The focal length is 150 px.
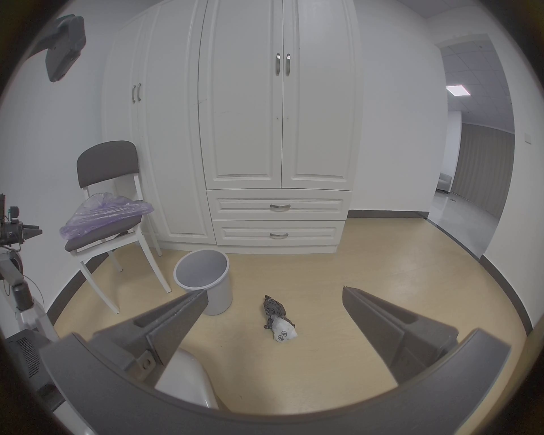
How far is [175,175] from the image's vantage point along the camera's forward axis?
0.70 metres

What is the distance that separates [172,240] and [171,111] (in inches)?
31.76

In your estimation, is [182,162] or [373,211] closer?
[182,162]

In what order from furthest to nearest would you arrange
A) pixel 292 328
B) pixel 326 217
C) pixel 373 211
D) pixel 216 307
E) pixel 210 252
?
pixel 373 211, pixel 326 217, pixel 210 252, pixel 216 307, pixel 292 328

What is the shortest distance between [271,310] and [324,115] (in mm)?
865

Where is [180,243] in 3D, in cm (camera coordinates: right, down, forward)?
(-64.5, 17.9, 92.2)

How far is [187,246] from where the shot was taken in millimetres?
935

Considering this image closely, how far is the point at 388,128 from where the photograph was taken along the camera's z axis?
3.290 ft

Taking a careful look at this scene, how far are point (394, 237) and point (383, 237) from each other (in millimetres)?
139

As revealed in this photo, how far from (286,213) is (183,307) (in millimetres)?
759

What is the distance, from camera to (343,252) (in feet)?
3.15

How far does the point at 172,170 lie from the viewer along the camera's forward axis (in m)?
0.69

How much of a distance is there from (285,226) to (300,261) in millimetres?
250

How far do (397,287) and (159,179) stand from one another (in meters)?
1.52

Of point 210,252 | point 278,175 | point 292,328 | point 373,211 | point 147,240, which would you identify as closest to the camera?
point 292,328

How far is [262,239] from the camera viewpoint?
2.919 feet

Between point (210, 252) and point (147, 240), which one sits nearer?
point (210, 252)

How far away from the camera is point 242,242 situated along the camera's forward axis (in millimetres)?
901

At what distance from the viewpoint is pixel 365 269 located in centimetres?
80.9

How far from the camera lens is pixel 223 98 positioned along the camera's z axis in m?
0.54

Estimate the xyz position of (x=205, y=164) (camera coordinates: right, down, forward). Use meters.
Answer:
(-0.334, -0.269, 0.681)

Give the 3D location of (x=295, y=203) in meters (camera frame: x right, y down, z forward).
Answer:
(0.130, -0.077, 0.778)

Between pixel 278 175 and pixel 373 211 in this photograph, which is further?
pixel 373 211
